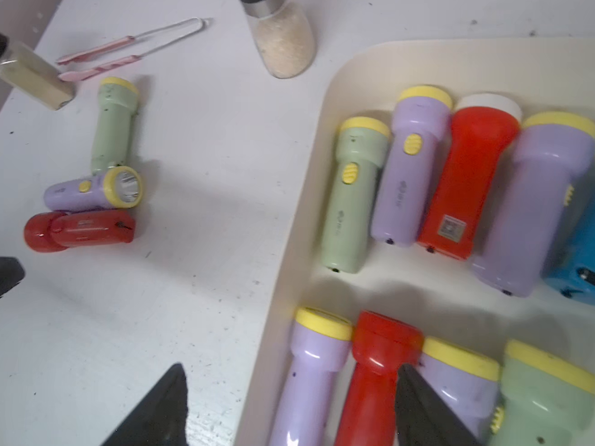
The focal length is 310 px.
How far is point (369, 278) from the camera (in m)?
0.26
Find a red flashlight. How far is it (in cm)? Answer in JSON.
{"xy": [56, 230], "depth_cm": 34.0}
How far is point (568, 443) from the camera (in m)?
0.17
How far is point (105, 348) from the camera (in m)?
0.32
